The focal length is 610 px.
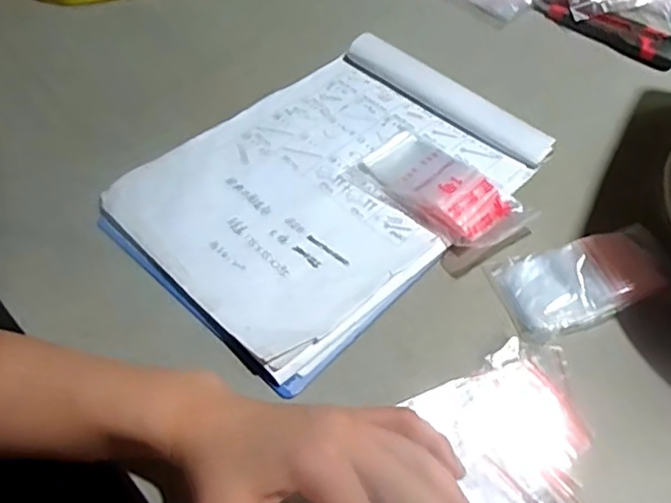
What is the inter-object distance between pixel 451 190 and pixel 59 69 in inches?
16.20

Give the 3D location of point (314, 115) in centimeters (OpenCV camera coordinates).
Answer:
(-1.8, -11.8, 53.2)

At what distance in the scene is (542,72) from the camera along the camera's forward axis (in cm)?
59.7

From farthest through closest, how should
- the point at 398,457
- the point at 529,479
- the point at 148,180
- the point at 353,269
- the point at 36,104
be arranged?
the point at 36,104, the point at 148,180, the point at 353,269, the point at 529,479, the point at 398,457

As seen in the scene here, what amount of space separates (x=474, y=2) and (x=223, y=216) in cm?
39.4

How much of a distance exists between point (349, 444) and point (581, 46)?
1.636 ft

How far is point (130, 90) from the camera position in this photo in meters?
0.56

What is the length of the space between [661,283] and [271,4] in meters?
0.47

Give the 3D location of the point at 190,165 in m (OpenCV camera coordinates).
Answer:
(-0.117, -0.070, 0.496)

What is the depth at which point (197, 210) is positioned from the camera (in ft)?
1.54

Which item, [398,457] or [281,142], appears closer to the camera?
[398,457]

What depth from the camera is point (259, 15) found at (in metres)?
0.64

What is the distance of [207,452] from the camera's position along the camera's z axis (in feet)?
1.00

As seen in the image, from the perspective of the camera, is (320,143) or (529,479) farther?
(320,143)

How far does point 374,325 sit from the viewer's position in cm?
41.9

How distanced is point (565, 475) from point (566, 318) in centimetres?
11.3

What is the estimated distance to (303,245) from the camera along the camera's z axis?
45.3 cm

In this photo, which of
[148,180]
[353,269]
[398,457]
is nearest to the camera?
[398,457]

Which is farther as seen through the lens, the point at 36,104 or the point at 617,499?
the point at 36,104

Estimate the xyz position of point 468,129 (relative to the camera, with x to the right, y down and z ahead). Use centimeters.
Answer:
(11.4, -10.5, 52.8)

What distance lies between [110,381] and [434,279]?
23.1 cm

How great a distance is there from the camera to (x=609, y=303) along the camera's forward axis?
1.385ft

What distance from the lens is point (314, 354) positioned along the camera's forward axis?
398mm
